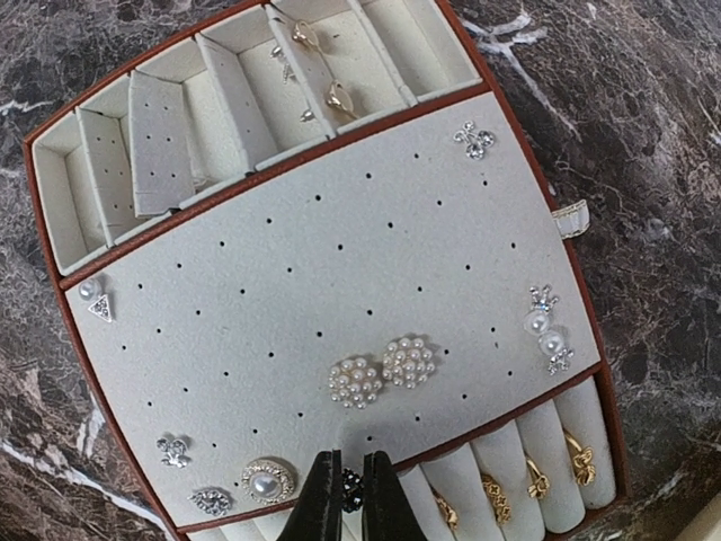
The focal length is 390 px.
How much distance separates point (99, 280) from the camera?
0.10 metres

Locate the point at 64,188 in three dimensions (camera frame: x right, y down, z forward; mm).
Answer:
(-106, -31, 114)

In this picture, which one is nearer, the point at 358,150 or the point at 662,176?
the point at 358,150

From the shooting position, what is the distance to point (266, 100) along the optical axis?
11.8 cm

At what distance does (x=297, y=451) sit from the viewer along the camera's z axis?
0.10m

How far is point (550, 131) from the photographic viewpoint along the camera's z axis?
0.12 metres

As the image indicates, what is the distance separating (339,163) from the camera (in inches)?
3.94

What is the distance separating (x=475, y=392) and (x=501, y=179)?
0.194ft

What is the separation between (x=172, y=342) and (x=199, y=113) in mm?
77

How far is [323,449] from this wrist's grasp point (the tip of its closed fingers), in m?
0.01

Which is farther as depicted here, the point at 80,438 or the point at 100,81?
the point at 80,438

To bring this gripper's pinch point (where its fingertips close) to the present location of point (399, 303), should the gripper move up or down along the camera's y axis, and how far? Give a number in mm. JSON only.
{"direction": "up", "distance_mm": 44}

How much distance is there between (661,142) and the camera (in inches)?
4.81

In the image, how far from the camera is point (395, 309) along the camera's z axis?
0.10 meters

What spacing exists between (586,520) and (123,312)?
0.17 meters

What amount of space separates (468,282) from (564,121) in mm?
81

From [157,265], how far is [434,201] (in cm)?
7.9

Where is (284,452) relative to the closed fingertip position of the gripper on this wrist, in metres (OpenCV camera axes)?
(-0.019, 0.000, 0.007)

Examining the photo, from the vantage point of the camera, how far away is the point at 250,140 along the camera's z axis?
0.10 meters

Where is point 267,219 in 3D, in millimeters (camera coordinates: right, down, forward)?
(-22, -14, 101)

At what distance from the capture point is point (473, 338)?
0.326ft

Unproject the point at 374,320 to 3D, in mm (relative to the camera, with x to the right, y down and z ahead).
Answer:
(6, 13, 100)

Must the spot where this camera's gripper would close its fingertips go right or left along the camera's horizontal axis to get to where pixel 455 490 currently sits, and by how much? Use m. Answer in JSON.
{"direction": "right", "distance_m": 0.031}

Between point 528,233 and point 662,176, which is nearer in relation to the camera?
point 528,233

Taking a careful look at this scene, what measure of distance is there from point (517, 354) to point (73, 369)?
0.529 feet
